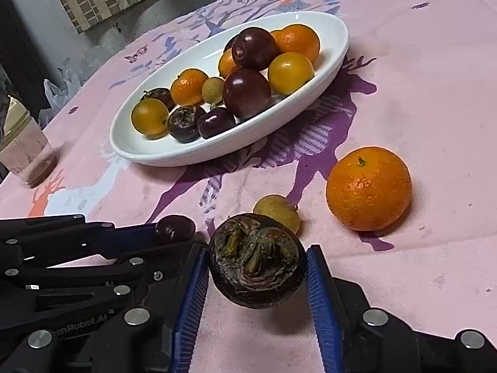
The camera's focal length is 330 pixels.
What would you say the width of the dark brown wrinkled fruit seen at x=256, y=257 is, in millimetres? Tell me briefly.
The width across the dark brown wrinkled fruit seen at x=256, y=257 works out to 33 mm.
